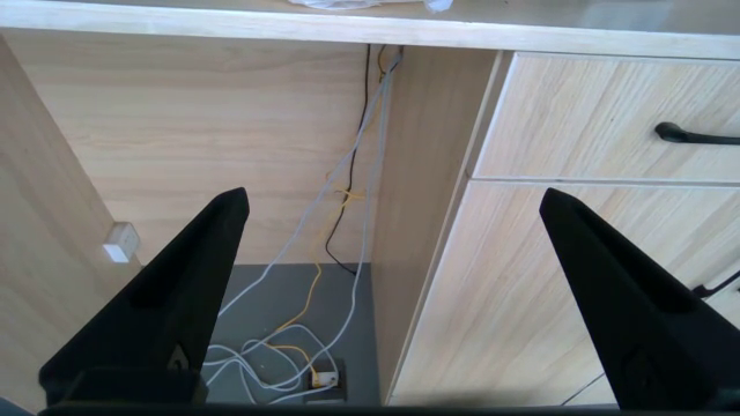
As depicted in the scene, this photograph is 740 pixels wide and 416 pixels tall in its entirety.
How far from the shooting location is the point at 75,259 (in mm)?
909

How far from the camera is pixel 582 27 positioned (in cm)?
27.4

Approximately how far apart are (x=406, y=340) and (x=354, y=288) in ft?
1.776

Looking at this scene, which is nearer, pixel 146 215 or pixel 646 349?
pixel 646 349

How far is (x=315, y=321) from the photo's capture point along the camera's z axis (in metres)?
1.124

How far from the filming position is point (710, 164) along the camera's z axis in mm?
383

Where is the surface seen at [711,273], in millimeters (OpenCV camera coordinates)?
(466, 66, 542)

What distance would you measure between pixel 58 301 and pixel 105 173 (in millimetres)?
308

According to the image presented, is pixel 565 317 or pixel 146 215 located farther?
pixel 146 215

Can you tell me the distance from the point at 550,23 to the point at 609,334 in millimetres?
253

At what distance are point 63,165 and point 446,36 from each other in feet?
3.117

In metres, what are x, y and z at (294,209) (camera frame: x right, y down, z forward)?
(-0.217, -0.038, 1.080)

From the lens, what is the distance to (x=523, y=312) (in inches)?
23.27

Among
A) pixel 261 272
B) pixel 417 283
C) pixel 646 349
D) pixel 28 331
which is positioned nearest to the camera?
pixel 646 349

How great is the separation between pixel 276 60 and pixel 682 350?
825mm

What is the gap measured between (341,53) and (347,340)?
747 millimetres

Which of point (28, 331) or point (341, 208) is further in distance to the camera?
point (341, 208)

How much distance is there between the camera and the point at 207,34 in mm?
257

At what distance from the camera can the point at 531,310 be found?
0.586 meters

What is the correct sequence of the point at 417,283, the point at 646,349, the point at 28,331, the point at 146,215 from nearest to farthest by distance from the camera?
the point at 646,349
the point at 417,283
the point at 28,331
the point at 146,215

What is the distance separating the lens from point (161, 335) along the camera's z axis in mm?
75

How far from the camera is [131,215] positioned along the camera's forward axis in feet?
3.456

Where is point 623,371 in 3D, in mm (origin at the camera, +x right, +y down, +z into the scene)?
(59, 35, 93)
